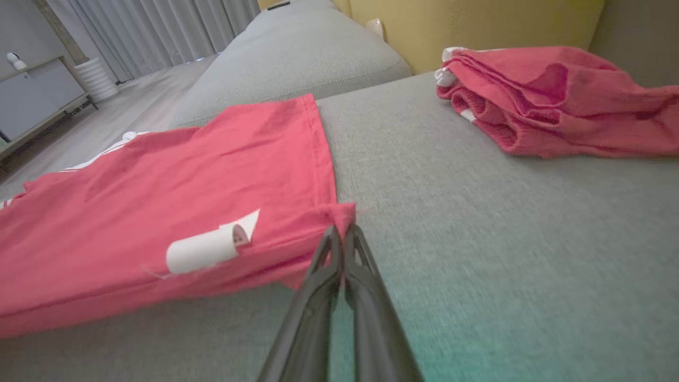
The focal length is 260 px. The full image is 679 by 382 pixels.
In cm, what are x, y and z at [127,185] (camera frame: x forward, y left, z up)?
(23.3, 19.4, 2.4)

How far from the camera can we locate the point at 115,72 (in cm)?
319.0

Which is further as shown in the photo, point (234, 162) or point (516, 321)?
point (234, 162)

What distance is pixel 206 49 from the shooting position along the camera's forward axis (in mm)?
3163

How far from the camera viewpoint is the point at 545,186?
0.163m

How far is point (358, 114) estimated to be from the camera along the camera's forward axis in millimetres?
279

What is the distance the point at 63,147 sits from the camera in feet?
5.816

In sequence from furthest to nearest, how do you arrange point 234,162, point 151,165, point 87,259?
point 151,165, point 234,162, point 87,259

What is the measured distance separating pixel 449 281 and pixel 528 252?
47 millimetres

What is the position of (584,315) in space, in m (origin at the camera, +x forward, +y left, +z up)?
(0.112, -0.110, -0.047)

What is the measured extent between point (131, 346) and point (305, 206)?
124 mm

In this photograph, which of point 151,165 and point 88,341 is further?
point 151,165

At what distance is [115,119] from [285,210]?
260.2 cm

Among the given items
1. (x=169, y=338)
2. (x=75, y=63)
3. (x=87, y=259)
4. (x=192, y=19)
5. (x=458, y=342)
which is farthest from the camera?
(x=192, y=19)

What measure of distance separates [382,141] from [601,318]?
0.178m

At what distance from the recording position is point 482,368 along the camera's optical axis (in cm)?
10.7

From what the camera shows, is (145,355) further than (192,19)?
No

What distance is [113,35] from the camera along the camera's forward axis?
2935mm

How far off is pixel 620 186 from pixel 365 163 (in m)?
0.165

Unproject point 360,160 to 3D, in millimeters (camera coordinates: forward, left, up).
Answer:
(213, -17, 42)

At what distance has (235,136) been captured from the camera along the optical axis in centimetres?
26.9

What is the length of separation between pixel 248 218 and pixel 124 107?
2870 millimetres

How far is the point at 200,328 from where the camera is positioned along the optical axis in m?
0.138
